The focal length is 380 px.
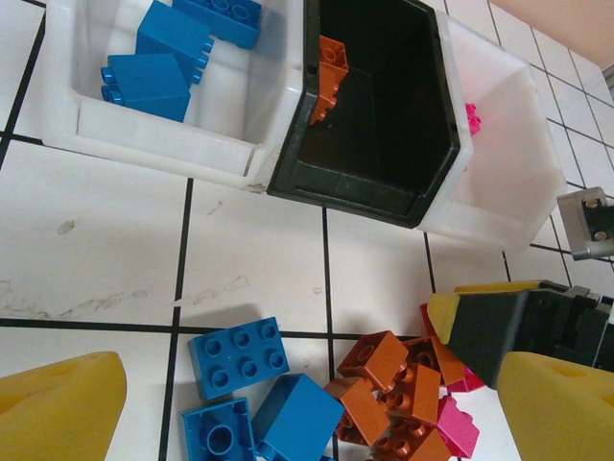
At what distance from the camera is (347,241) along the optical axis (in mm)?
288

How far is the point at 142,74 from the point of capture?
220 millimetres

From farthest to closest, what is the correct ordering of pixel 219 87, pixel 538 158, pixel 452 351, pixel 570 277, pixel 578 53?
pixel 578 53
pixel 570 277
pixel 538 158
pixel 219 87
pixel 452 351

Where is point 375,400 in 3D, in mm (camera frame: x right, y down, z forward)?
(40, 96, 216)

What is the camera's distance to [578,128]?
552mm

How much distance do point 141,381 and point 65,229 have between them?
9.2 cm

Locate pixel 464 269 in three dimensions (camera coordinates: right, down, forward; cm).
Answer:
(14.1, 3.2, 33.5)

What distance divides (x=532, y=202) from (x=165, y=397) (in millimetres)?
318

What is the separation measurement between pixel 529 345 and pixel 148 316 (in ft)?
0.704

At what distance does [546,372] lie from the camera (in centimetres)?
7.8

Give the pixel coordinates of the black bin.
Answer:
(365,183)

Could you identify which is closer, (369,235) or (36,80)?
(36,80)

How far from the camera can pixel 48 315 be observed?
0.614ft

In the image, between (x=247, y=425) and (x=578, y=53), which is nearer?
(x=247, y=425)

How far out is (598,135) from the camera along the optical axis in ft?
1.892

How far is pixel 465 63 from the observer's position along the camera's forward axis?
1.159 ft

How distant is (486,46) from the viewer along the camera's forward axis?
338mm

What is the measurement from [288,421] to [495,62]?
356 mm

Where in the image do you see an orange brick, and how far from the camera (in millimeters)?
[329,72], 291 millimeters
